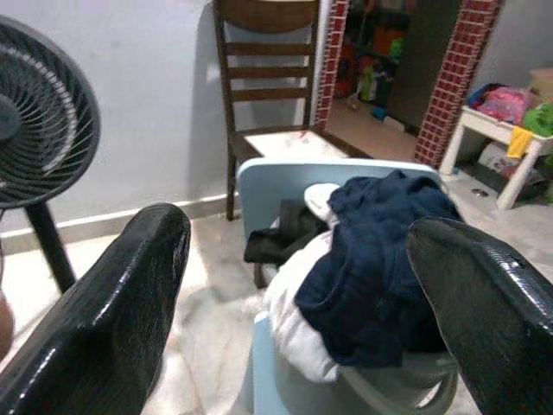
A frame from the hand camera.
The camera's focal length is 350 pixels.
Of pixel <134, 296> and pixel <22, 71>, the camera is closer to pixel <134, 296>.
The estimated depth of pixel <41, 236> from the camera is 697 millimeters.
Pixel <328, 363> lies at roughly 356 millimeters from the camera.
Pixel <354, 342> lies at roughly 318 millimeters from the camera.
The camera sees pixel <295, 277> at a depth of 413 millimeters.
Judging by eye, pixel <341, 143> is 1299 millimeters from the camera.
The distance from pixel <295, 277> to pixel <134, 296> is 358 millimeters.
